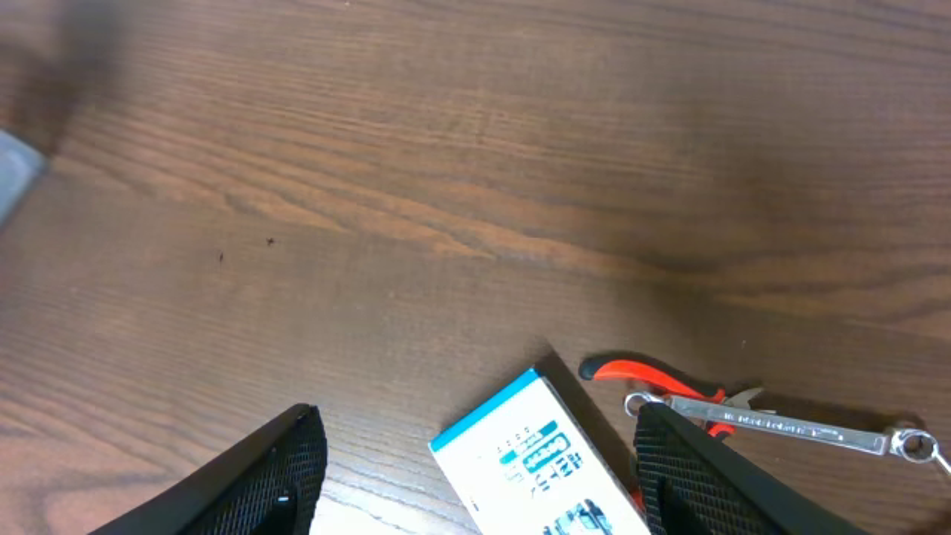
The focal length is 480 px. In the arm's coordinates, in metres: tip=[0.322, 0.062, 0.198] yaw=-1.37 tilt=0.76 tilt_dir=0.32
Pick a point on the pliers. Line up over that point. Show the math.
Pliers: pixel (612, 364)
Going straight down, the gripper lands at: (509, 432)
Gap right in the picture ≈ 0.061 m
Gap up in the picture ≈ 0.039 m
Picture right, in the arm's axes = (cos(yaw), sin(yaw)) = (cos(-1.37), sin(-1.37)) = (0.199, -0.980)
Picture up, in the arm's axes = (-sin(yaw), cos(yaw)) = (0.980, 0.199)
Move = gap right × picture right + gap up × picture up = 0.061 × (0.199, -0.980) + 0.039 × (0.980, 0.199) = (0.050, -0.052) m
Target = tip + move = (0.322, 0.062) + (0.050, -0.052) = (0.372, 0.010) m
Length of the move = √(0.050² + (-0.052)²) = 0.072 m
Lined up before moving (within 0.02 m)? 0.072 ≥ 0.02, so no
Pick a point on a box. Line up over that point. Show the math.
Box: pixel (537, 485)
Going straight down, the gripper lands at: (509, 432)
Gap right in the picture ≈ 0.014 m
Gap up in the picture ≈ -0.026 m
Picture right, in the arm's axes = (cos(yaw), sin(yaw)) = (cos(-1.37), sin(-1.37)) = (0.199, -0.980)
Picture up, in the arm's axes = (-sin(yaw), cos(yaw)) = (0.980, 0.199)
Move = gap right × picture right + gap up × picture up = 0.014 × (0.199, -0.980) + (-0.026) × (0.980, 0.199) = (-0.023, -0.019) m
Target = tip + move = (0.322, 0.062) + (-0.023, -0.019) = (0.299, 0.043) m
Length of the move = √((-0.023)² + (-0.019)²) = 0.030 m
Lined up before moving (within 0.02 m)? 0.030 ≥ 0.02, so no
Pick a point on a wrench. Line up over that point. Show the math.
Wrench: pixel (910, 443)
Going straight down, the gripper lands at: (509, 432)
Gap right in the picture ≈ 0.220 m
Gap up in the picture ≈ -0.005 m
Picture right, in the arm's axes = (cos(yaw), sin(yaw)) = (cos(-1.37), sin(-1.37)) = (0.199, -0.980)
Picture up, in the arm's axes = (-sin(yaw), cos(yaw)) = (0.980, 0.199)
Move = gap right × picture right + gap up × picture up = 0.220 × (0.199, -0.980) + (-0.005) × (0.980, 0.199) = (0.039, -0.217) m
Target = tip + move = (0.322, 0.062) + (0.039, -0.217) = (0.361, -0.155) m
Length of the move = √(0.039² + (-0.217)²) = 0.220 m
Lined up before moving (within 0.02 m)? 0.220 ≥ 0.02, so no
